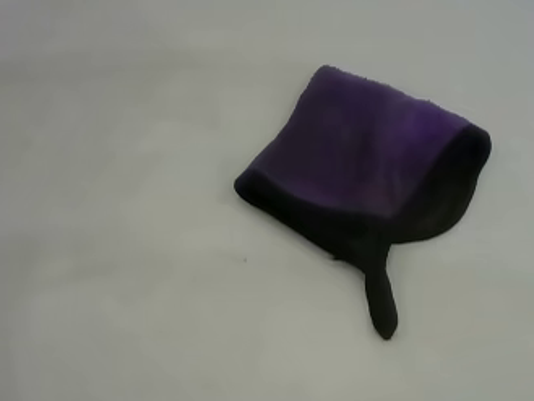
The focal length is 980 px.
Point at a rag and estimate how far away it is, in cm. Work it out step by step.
Position in the image: (361, 166)
Endpoints: (274, 140), (437, 236)
Apparent size = sqrt((437 - 274)^2 + (236 - 140)^2) = 189 px
Real size ≈ 11.3 cm
Depth = focal length * real size / apparent size = 980 * 11.3 / 189 = 58.6 cm
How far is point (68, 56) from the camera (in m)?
0.626
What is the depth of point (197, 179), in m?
0.581
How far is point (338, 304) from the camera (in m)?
0.542
